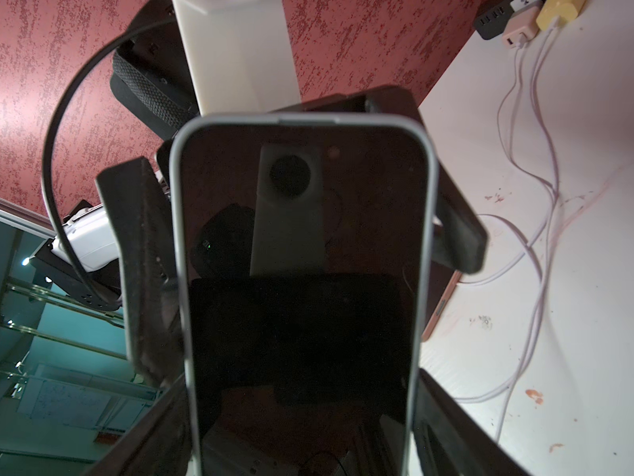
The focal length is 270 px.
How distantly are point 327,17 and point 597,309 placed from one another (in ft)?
1.986

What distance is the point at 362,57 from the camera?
59.2cm

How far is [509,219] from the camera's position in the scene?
0.343m

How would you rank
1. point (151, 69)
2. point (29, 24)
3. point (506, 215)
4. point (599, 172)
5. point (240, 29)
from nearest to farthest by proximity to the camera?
point (240, 29), point (151, 69), point (599, 172), point (506, 215), point (29, 24)

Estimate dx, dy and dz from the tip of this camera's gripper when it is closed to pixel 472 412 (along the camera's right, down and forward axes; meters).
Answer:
(0.164, 0.117, 0.190)

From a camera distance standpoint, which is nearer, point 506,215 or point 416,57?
point 506,215

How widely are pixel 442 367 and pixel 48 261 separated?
48.6 cm

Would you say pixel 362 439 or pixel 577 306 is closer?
pixel 362 439

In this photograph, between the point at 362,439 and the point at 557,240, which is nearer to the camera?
the point at 362,439

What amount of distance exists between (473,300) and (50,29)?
2.695 ft

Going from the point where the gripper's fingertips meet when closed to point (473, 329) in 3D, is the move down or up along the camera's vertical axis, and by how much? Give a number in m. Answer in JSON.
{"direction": "down", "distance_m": 0.048}

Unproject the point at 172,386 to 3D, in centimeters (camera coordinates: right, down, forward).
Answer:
(-4.5, 4.2, 8.0)

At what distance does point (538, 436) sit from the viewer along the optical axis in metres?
0.243

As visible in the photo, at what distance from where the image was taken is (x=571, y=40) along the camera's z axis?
380mm

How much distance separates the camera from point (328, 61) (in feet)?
1.906

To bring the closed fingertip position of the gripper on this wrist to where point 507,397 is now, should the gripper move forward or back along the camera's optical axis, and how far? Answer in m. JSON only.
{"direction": "forward", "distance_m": 0.174}

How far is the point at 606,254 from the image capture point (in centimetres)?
26.0

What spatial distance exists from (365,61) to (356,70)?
2.5 cm

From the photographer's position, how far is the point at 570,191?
305 mm

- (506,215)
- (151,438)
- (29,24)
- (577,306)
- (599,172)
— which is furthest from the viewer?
(29,24)

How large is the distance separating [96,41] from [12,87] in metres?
0.198

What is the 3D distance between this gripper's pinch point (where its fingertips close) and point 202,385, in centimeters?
3.4

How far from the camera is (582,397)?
234 mm

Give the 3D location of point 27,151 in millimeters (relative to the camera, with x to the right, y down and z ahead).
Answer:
(-645, -179, 544)

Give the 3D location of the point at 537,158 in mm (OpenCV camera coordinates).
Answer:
(272, -93, 348)

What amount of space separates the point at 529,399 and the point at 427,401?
0.828 feet

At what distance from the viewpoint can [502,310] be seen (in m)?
0.306
